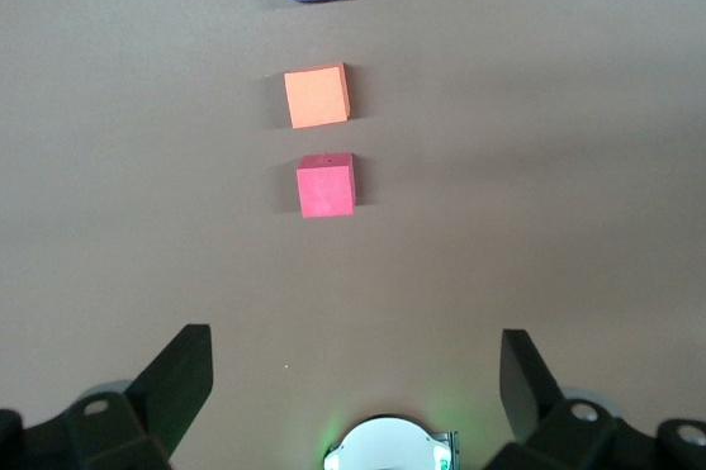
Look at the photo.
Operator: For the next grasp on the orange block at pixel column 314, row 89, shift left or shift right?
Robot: left
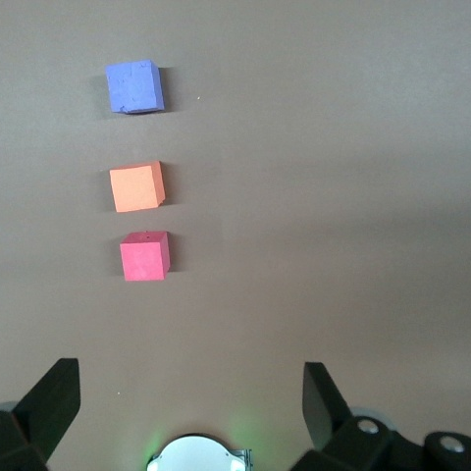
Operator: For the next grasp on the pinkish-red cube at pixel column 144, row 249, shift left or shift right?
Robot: left
